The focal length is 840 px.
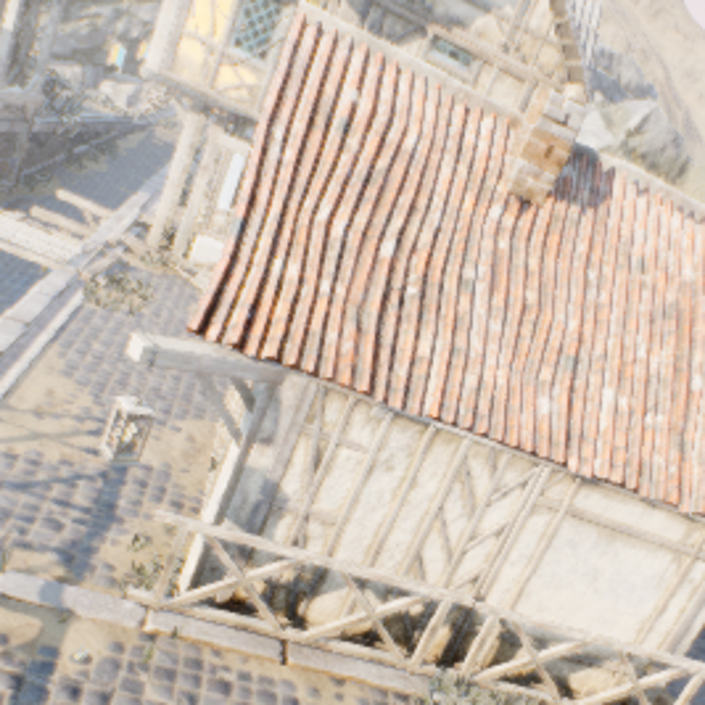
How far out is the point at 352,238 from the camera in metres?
9.06

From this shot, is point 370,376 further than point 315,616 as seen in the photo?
No

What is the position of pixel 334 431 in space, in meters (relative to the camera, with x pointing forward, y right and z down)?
(8.58, -0.14, 0.84)

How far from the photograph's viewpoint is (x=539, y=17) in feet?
51.3

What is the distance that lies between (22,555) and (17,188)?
2565 centimetres

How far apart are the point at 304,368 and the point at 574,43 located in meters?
9.84

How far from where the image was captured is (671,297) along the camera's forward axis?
1027 cm

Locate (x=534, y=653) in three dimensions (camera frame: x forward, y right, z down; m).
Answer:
(9.24, 2.12, 3.49)

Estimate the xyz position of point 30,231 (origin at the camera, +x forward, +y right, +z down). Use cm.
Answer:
(1863, -640, -232)

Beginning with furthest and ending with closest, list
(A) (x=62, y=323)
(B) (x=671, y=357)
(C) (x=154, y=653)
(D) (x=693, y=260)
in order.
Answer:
(A) (x=62, y=323) > (D) (x=693, y=260) > (B) (x=671, y=357) > (C) (x=154, y=653)

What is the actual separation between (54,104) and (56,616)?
2889 centimetres

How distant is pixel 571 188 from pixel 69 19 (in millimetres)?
56534

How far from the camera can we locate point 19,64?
30.4 m

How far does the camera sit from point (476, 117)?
34.1ft

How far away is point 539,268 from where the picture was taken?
9692mm

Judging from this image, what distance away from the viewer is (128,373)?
1437 cm

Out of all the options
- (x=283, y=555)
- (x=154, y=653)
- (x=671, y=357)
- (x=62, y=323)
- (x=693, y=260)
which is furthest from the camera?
(x=62, y=323)

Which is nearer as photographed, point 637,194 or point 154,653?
point 154,653

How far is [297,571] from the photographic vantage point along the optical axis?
9020 millimetres

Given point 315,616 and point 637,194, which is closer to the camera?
point 315,616

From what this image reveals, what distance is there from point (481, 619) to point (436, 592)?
3.12 ft

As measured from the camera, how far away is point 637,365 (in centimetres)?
965

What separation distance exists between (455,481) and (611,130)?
49.3m
